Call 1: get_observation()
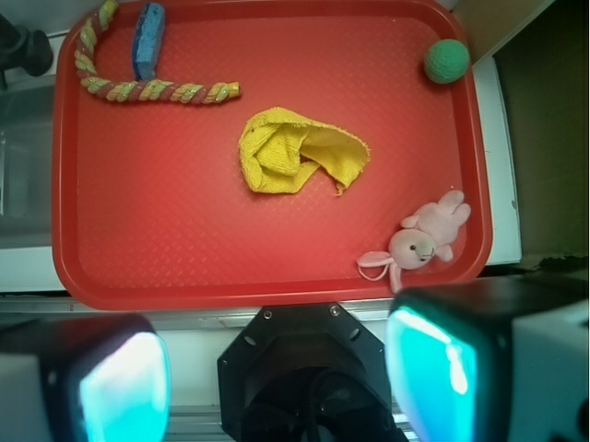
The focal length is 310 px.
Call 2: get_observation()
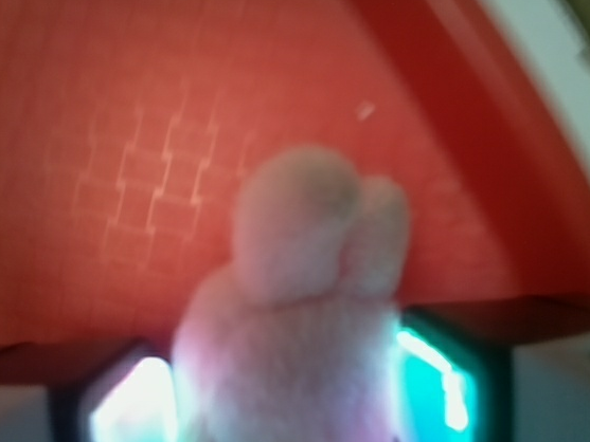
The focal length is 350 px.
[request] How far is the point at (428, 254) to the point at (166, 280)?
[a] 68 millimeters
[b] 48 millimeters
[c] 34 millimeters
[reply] [a]
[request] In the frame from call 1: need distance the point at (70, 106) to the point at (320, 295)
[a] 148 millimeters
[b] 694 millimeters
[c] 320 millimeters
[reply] [c]
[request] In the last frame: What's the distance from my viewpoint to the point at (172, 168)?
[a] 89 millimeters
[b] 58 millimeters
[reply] [a]
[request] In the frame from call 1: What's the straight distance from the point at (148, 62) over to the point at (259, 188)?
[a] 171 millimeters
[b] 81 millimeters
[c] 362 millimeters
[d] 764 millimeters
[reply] [a]
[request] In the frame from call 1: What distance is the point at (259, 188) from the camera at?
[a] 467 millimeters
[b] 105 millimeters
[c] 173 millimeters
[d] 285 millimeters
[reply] [d]
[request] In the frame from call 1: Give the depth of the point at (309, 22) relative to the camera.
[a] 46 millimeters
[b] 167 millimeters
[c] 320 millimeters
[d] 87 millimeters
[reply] [c]
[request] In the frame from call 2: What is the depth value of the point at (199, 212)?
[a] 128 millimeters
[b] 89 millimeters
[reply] [b]
